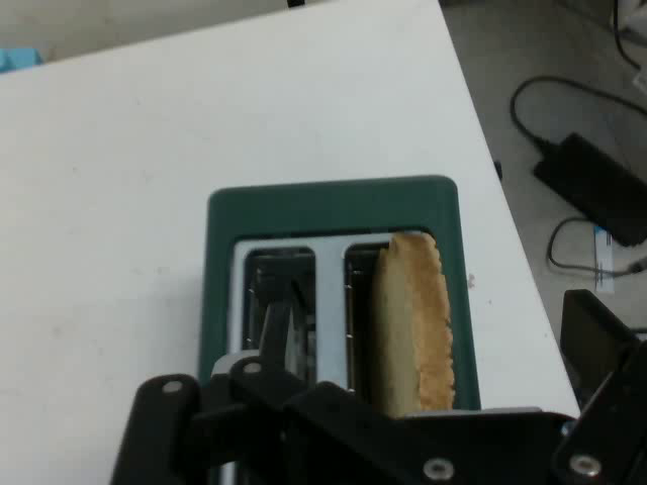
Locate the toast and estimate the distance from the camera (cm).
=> (413, 323), 22.4 centimeters
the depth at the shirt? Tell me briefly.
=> I don't see the shirt anywhere in the frame.
